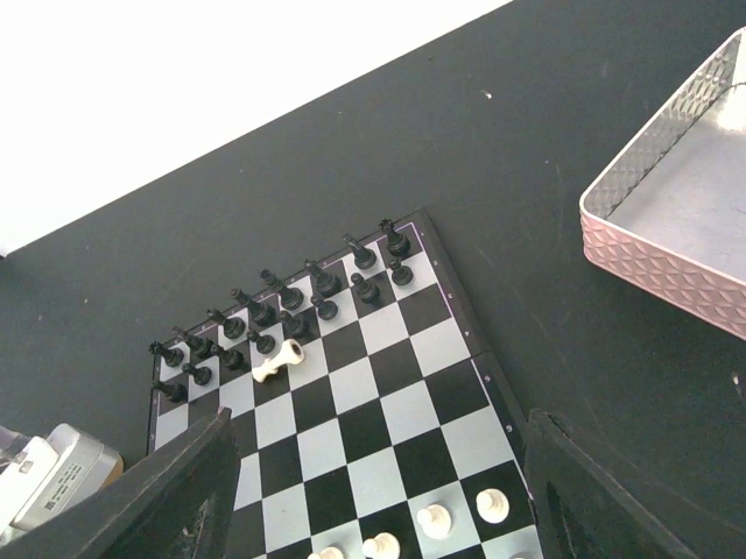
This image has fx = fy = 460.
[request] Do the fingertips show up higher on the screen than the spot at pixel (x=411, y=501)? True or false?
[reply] True.
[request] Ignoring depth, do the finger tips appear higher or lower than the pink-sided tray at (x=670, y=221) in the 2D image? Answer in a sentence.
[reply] In the 2D image, the finger tips appear lower than the pink-sided tray at (x=670, y=221).
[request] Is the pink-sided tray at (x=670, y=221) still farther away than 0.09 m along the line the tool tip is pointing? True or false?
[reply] true
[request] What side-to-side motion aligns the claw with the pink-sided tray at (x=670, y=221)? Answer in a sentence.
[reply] The left/right displacement of the pink-sided tray at (x=670, y=221) relative to the tool tip is 0.185 m to the right.
